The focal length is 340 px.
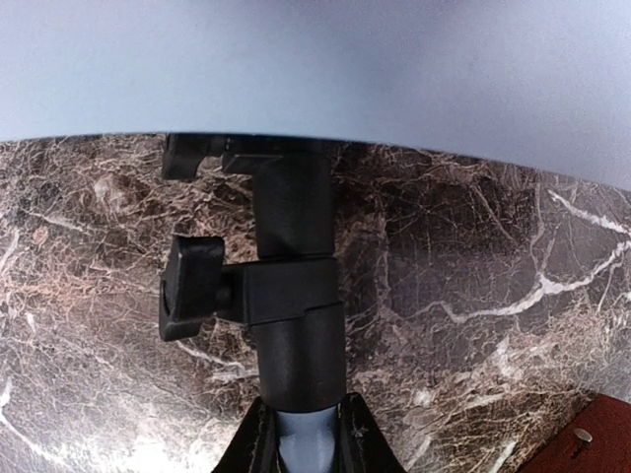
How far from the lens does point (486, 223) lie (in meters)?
0.132

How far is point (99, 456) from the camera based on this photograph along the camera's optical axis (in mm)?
104

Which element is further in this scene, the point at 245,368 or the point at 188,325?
the point at 245,368

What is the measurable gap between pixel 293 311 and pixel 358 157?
7.3 cm

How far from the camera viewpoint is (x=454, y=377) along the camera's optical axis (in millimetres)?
124

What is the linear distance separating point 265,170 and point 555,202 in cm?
14.7

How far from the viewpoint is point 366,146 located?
129 mm

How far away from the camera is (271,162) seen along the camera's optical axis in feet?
0.277

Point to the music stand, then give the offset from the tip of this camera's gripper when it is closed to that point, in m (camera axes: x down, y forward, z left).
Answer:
[296, 296], offset (-0.038, -0.013, 0.003)

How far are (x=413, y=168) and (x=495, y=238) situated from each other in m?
0.049

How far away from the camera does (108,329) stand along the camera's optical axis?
0.111 meters

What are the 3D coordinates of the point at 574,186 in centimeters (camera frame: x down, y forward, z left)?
(-2.7, 14.2, -14.5)

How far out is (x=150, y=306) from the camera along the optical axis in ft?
0.374

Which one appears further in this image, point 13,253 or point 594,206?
point 594,206

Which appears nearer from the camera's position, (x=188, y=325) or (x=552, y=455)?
(x=188, y=325)

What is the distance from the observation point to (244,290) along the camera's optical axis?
0.246 feet

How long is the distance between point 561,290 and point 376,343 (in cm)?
10.3

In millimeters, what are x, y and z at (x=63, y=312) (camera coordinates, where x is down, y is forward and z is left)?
(30, 109, 97)
